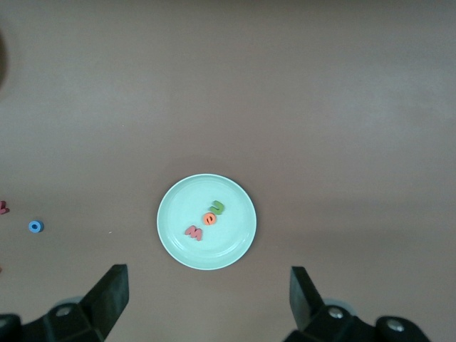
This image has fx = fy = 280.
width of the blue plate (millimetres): 199
